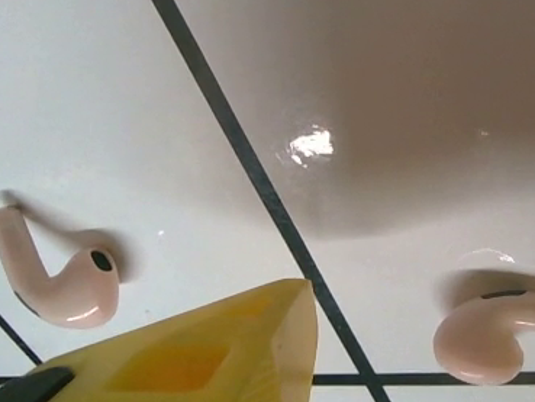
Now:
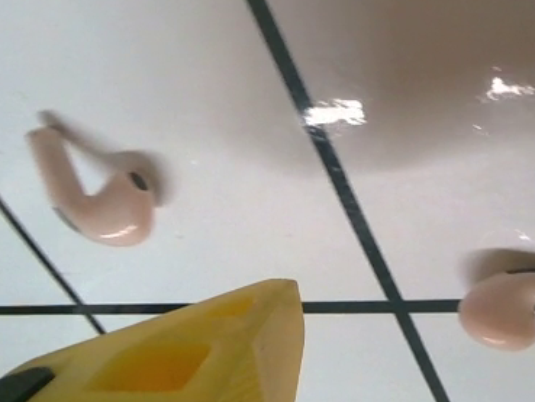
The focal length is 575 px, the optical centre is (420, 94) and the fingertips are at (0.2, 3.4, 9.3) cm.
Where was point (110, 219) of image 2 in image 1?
[74, 302]
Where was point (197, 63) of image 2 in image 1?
[155, 144]
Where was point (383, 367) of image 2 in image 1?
out of view
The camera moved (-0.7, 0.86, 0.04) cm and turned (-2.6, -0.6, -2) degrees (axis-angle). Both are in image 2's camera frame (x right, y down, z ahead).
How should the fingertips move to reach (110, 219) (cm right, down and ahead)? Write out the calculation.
Same point in image 1: (74, 302)
Lens distortion: small
Without the rotation = (74, 302) rotated by (2.6, 0.6, 2) degrees = (81, 260)
Parallax in y = 260 − 219 = 41 px
Pixels from centre = 260 − 94 = 166 px
Depth = (focal length × move down − pixels from centre × move ahead) ÷ parallax = (575 × 0.86 − 166 × 0.04) ÷ 41 = (494.5 − 6.64) ÷ 41 = 487.86 ÷ 41 = 11.9 cm
Right of the camera = (x − centre x) × depth ÷ focal length = (110 − 420) × 11.9 ÷ 575 = -6.4 cm
Down from the camera = (y − centre y) × depth ÷ focal length = (219 − 94) × 11.9 ÷ 575 = 2.6 cm
From the fingertips = (right, down, depth) − fingertips = (-6.4, 2.6, 11.9) − (0.2, 3.4, 9.3) = (-6.6, -0.8, 2.6) cm
Between the fingers? no
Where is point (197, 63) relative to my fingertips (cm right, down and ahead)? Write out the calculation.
Same point in image 1: (155, 144)
Lens distortion: small
Without the rotation = (155, 144) rotated by (2.6, 0.6, 2) degrees = (162, 109)
Parallax in y = 109 − 63 = 46 px
Pixels from centre = 109 − 94 = 15 px
Depth = (focal length × move down − pixels from centre × move ahead) ÷ parallax = (575 × 0.86 − 15 × 0.04) ÷ 46 = (494.5 − 0.6) ÷ 46 = 493.9 ÷ 46 = 10.7 cm
Right of the camera = (x − centre x) × depth ÷ focal length = (197 − 420) × 10.7 ÷ 575 = -4.1 cm
Down from the camera = (y − centre y) × depth ÷ focal length = (63 − 94) × 10.7 ÷ 575 = -0.6 cm
From the fingertips = (right, down, depth) − fingertips = (-4.1, -0.6, 10.7) − (0.2, 3.4, 9.3) = (-4.3, -4.0, 1.4) cm
Between the fingers? no
